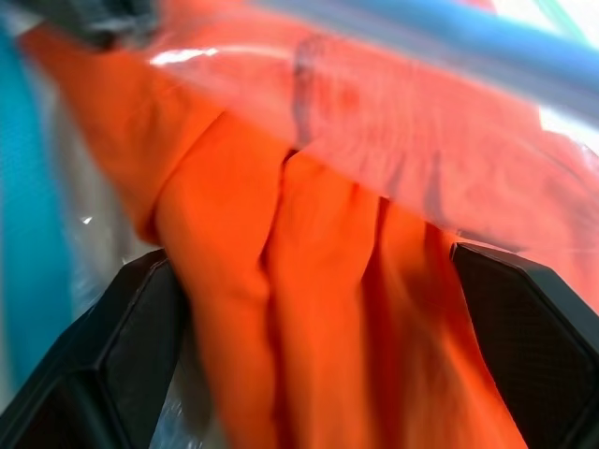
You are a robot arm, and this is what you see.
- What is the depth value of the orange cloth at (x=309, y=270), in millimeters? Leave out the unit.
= 87
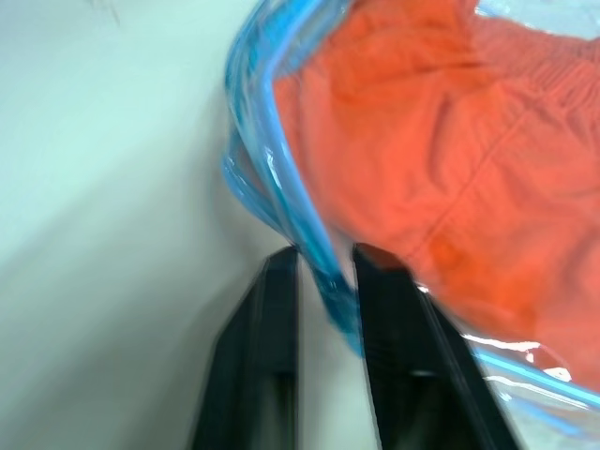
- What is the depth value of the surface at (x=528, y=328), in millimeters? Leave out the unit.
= 124
